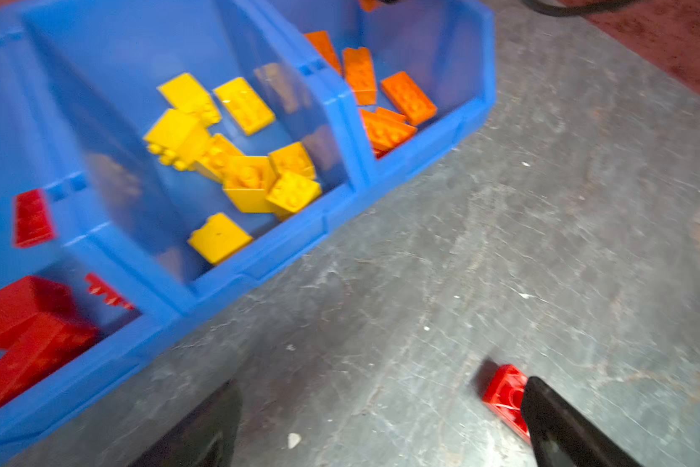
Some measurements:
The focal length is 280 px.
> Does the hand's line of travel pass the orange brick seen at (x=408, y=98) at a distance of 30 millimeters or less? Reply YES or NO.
NO
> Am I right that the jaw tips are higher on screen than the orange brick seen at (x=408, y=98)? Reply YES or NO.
NO.
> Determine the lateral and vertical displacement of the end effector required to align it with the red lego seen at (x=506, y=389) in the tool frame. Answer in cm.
To line the gripper up with the red lego seen at (x=506, y=389) in its own frame, it should move 9.4 centimeters to the right and 10.4 centimeters down.
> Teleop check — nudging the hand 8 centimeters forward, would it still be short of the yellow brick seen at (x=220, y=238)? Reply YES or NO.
YES
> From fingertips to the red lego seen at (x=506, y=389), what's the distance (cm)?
Distance is 16.0 centimeters.
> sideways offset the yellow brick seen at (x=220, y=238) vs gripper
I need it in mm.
125 millimeters to the left to line up with the yellow brick seen at (x=220, y=238).
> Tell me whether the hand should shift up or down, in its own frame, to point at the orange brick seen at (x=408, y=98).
In the end effector's frame, pointing straight at the orange brick seen at (x=408, y=98) requires the gripper to move up.
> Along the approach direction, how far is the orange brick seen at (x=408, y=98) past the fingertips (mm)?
292 millimeters forward.
